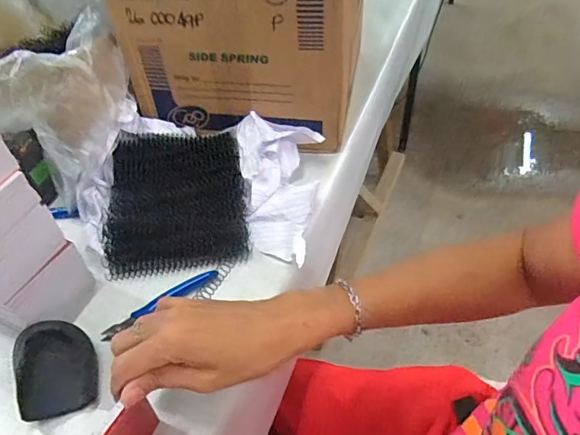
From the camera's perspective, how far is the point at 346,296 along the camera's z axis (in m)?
0.341

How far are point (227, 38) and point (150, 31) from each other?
0.303 ft

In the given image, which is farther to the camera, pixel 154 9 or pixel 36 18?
pixel 36 18

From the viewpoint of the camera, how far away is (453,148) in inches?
73.95

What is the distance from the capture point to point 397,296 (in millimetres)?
346

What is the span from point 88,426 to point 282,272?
22.5 cm

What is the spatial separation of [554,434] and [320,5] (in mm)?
423

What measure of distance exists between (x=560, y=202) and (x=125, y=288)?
4.885 ft

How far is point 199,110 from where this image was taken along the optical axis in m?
0.602

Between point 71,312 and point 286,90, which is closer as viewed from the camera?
point 71,312

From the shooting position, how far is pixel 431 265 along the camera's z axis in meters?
0.368

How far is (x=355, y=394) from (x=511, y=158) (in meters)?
1.347

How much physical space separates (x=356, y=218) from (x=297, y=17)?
87.0 centimetres

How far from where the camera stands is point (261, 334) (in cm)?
32.0

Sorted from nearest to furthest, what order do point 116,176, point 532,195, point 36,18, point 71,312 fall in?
point 71,312 < point 116,176 < point 36,18 < point 532,195

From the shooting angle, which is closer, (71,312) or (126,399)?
(126,399)

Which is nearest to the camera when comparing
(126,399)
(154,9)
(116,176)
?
(126,399)

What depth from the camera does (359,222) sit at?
130.5cm

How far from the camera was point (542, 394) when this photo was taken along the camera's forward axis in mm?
263

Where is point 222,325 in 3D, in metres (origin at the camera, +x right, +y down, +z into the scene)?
(-0.048, 0.076, 0.320)

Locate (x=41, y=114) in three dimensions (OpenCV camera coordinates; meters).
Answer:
(-0.269, -0.112, 0.491)

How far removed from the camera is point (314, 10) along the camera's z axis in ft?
1.564

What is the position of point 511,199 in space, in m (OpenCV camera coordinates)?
(0.739, -0.060, 1.510)
